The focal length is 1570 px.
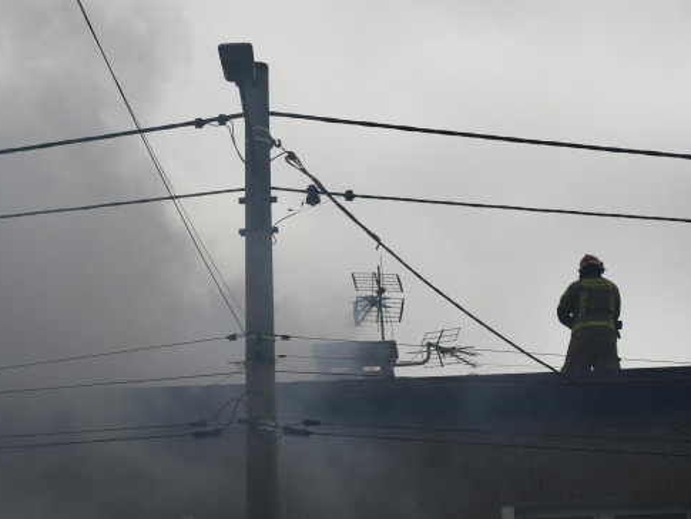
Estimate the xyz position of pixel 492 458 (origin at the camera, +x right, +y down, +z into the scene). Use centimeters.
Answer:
(100, 135, 1078)

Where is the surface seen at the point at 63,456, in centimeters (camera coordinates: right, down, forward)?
(-196, 138, 1084)

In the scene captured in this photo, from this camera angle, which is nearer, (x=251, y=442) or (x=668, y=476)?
(x=251, y=442)

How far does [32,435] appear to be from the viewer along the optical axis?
35.3 feet

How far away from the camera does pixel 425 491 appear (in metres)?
10.7

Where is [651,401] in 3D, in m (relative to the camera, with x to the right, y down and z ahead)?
(2.06, 0.96, 10.76)

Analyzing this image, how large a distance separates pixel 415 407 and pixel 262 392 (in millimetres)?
2586

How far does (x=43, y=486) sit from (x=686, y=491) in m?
4.38

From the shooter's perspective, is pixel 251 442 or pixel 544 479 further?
pixel 544 479

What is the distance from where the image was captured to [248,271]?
8593 millimetres

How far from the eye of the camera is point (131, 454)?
1085cm

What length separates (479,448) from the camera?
10795mm

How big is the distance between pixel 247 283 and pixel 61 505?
313 centimetres

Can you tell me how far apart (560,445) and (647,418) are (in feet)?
2.00

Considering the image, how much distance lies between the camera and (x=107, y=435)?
1082 centimetres

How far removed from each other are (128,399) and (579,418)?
10.1 feet

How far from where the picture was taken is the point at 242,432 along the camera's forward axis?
1080 centimetres

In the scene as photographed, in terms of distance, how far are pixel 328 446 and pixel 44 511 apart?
2.04 meters

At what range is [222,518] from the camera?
10.8 meters

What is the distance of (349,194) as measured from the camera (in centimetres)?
980
